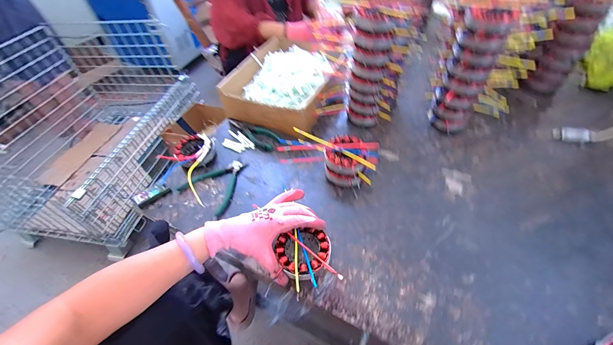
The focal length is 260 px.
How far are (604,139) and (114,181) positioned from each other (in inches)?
55.29

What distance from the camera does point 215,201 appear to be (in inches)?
21.32

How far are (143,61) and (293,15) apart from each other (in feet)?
2.476

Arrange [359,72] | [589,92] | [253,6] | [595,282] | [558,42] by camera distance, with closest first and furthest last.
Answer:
1. [595,282]
2. [359,72]
3. [558,42]
4. [589,92]
5. [253,6]

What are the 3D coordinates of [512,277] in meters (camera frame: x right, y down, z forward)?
(0.318, 0.162, 0.408)

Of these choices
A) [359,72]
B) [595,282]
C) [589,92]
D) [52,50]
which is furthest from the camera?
[52,50]

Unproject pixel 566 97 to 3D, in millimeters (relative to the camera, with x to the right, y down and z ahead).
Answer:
(722, -208, 734)

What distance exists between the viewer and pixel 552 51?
66.4 cm

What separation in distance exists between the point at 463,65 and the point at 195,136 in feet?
1.970

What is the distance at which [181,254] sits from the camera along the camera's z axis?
0.376m

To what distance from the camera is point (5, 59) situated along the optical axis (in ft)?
3.756

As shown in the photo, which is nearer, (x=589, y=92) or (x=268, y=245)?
(x=268, y=245)

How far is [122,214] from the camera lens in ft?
3.334

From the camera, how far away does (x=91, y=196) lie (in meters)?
0.876

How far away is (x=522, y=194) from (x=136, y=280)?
0.665m

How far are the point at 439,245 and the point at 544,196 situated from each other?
241 millimetres

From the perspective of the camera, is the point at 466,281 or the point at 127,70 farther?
the point at 127,70

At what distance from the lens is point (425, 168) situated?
0.572 meters

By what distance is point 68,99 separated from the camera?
1.355 m

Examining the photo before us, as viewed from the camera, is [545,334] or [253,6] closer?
[545,334]

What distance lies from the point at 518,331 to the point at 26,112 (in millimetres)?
1921

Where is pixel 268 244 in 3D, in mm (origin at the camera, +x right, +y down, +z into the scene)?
(-58, 108, 398)

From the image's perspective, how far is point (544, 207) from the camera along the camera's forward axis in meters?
0.486
